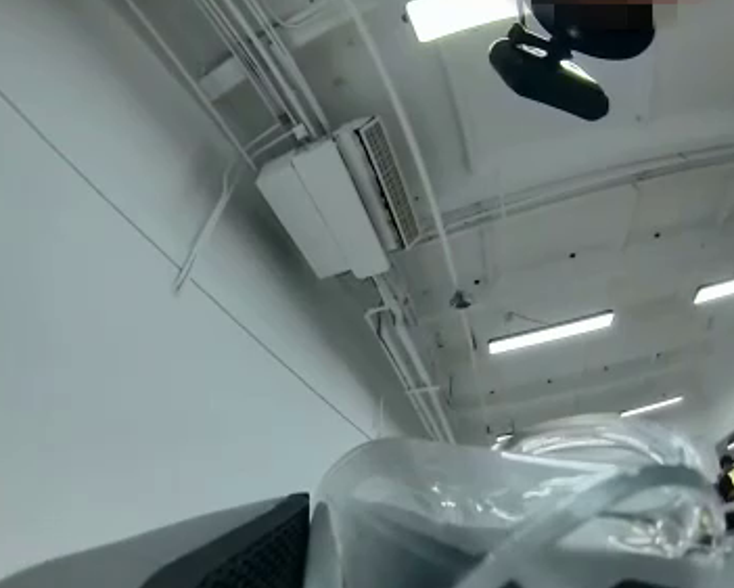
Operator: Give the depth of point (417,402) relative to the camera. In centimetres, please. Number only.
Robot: 354.9
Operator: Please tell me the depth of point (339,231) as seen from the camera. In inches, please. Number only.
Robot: 80.7
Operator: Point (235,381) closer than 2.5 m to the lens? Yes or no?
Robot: Yes
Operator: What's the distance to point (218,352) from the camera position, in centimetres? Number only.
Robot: 135.7
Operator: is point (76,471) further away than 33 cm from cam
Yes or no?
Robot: Yes
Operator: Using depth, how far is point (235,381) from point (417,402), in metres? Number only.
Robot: 2.616
